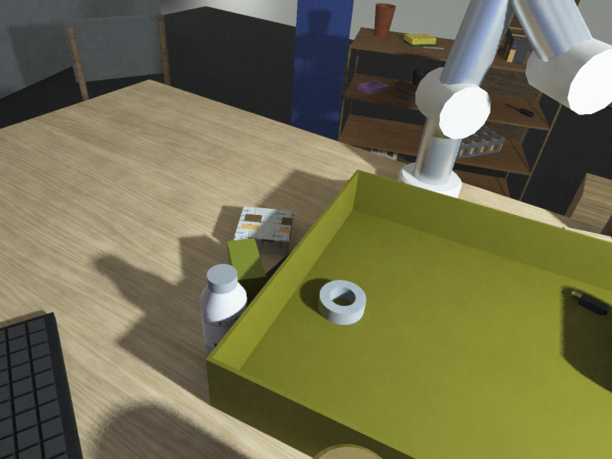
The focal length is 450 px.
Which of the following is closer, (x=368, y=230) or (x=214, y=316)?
(x=214, y=316)

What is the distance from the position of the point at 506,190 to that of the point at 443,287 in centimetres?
152.0

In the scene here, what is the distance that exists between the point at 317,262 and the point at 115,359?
280 mm

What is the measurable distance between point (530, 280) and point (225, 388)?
1.476ft

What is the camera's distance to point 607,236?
2.189 feet

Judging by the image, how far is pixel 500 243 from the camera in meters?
0.66

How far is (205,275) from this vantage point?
0.59 metres

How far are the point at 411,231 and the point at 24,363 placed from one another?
20.85 inches

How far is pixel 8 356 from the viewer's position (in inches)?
18.14

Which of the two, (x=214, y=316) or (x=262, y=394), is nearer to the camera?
(x=262, y=394)

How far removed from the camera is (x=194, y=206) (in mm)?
719

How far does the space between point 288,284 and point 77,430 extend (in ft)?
0.85

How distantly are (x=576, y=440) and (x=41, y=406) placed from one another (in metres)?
0.52

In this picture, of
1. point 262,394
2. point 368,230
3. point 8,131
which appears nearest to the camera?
point 262,394

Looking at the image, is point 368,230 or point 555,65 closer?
point 555,65

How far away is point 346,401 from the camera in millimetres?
459

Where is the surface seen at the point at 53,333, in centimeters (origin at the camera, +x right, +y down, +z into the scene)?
(-27.5, 11.3, 48.8)

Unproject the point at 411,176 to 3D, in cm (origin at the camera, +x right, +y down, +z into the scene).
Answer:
(18.3, -9.2, 77.5)

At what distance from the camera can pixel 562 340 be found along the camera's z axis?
0.54 metres

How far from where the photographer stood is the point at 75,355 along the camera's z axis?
484 mm

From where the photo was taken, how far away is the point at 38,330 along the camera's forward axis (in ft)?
1.60

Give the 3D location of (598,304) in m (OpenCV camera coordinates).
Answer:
(0.379, 0.098, 0.582)

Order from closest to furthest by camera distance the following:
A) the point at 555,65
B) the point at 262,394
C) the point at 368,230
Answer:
the point at 262,394
the point at 555,65
the point at 368,230
